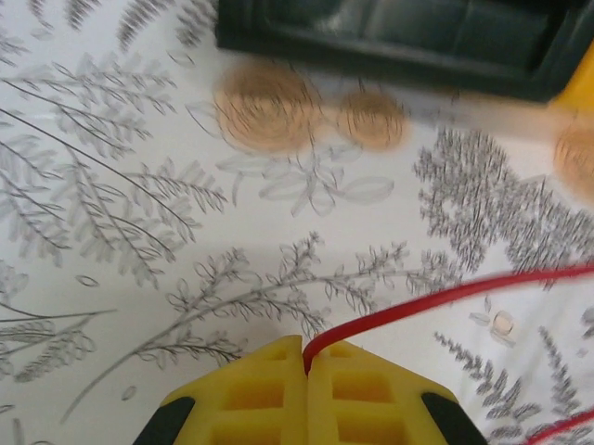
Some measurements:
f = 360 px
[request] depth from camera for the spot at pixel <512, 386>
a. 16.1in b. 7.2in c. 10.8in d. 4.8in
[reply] d
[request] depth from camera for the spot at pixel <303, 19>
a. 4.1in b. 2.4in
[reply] a
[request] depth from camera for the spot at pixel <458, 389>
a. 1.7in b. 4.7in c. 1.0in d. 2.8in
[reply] b
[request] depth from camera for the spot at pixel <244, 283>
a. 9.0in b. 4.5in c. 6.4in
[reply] b
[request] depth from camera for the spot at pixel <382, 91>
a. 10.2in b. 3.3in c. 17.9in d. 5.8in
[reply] d
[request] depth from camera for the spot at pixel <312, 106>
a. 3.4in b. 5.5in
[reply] b
